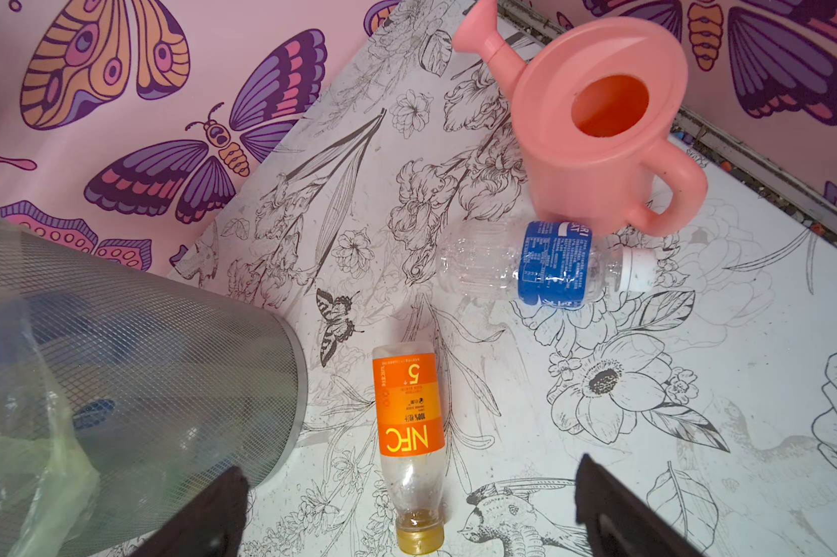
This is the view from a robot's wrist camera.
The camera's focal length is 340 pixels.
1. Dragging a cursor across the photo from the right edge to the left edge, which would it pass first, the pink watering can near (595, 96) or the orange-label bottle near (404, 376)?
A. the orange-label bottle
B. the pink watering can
B
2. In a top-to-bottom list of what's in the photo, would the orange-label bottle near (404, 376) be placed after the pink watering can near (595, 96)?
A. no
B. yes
B
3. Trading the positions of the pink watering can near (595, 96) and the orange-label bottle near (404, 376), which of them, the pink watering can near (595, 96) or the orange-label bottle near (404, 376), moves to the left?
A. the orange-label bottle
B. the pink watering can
B
